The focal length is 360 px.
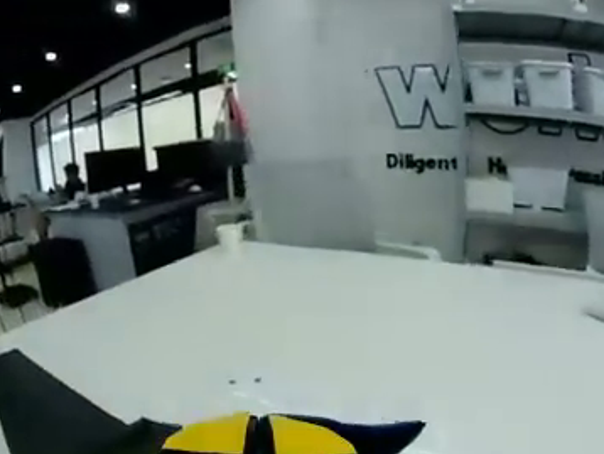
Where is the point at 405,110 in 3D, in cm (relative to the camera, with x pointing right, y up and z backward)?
(74.3, 81.8, -235.6)

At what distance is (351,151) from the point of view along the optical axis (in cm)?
256.5

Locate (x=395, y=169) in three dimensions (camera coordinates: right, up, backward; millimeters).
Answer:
(672, 410, -2472)

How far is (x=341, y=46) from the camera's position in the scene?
7.878ft

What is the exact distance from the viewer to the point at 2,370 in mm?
388

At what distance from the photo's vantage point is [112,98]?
4.179 metres

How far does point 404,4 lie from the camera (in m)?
2.143

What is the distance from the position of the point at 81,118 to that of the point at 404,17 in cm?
469.3

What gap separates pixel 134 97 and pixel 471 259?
13.652ft

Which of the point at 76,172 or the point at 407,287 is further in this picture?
the point at 76,172

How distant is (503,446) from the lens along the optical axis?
28.2 cm

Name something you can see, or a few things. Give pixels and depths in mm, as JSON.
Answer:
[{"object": "flat dark sleeve", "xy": [56, 422], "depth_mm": 308}]

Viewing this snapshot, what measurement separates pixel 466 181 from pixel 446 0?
4.487 ft

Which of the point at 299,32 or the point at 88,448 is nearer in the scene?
the point at 88,448

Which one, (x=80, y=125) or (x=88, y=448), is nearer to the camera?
(x=88, y=448)

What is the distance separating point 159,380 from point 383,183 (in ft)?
7.564

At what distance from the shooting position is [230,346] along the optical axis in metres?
0.515

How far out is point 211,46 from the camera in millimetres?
3409
